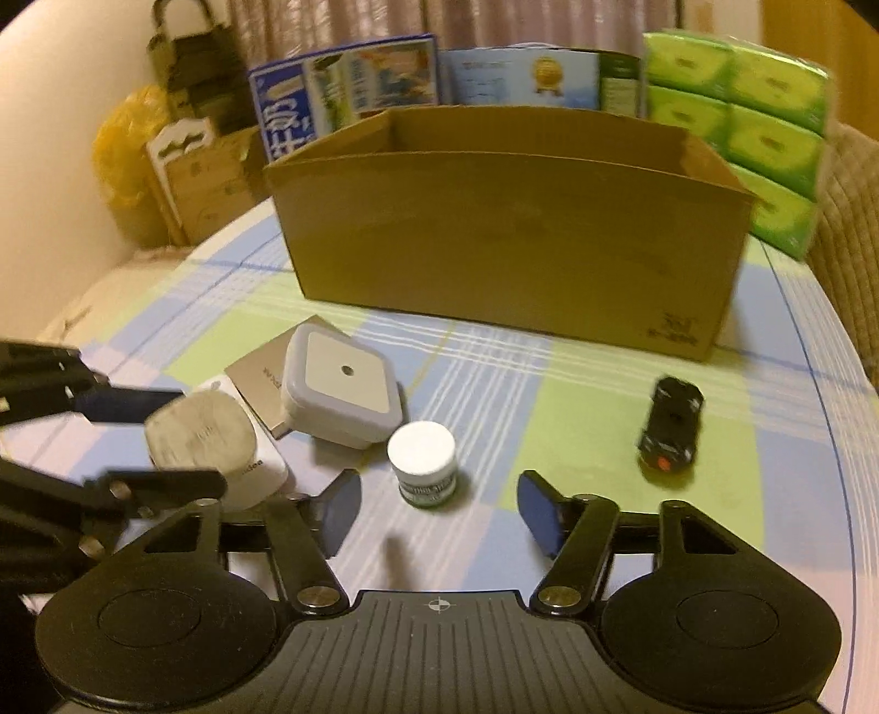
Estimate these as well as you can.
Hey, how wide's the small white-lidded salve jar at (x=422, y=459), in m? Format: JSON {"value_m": 0.028}
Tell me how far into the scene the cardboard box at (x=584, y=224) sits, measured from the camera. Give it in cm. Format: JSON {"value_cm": 21.6}
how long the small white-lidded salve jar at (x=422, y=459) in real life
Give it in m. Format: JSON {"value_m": 0.042}
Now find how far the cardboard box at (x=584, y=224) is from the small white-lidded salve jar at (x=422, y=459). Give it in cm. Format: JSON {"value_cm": 15.9}
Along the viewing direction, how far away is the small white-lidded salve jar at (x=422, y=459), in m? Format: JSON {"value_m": 0.180}
